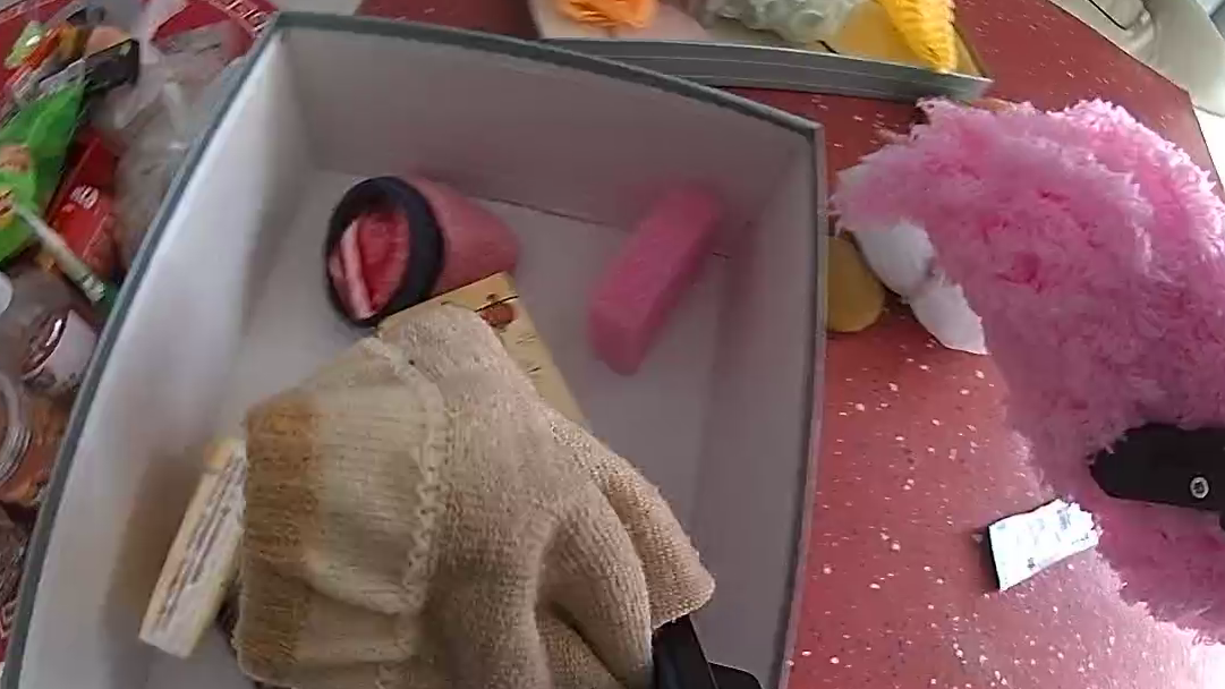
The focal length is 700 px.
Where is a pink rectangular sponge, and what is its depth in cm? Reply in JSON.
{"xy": [651, 294], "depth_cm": 25.3}
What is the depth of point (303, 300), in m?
0.285
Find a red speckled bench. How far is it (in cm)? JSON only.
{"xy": [934, 566], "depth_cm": 28.2}
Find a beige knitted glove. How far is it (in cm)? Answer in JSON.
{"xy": [447, 554], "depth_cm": 7.3}
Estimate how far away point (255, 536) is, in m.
0.069
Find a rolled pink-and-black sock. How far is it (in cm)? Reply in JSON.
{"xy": [401, 243], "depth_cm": 24.5}
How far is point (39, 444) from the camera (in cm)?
37.7
